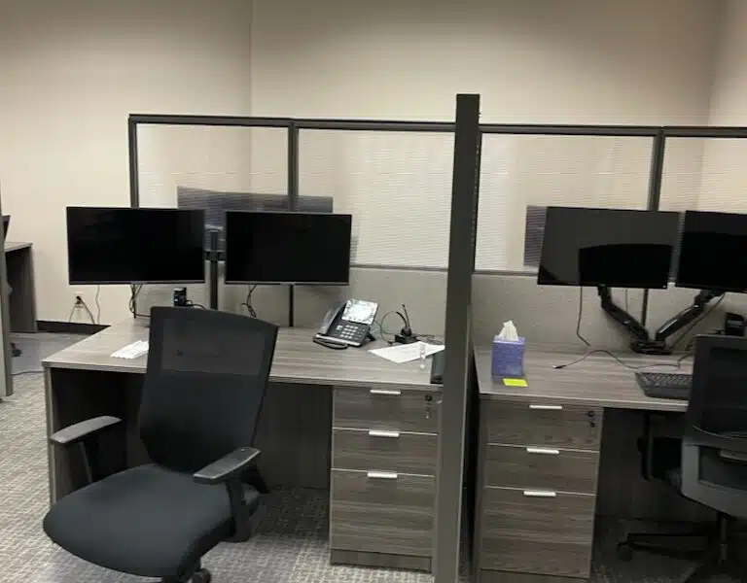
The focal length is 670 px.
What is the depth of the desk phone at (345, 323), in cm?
282.6
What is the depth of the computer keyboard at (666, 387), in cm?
234.5
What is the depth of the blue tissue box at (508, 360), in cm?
240.4
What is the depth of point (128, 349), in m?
2.609
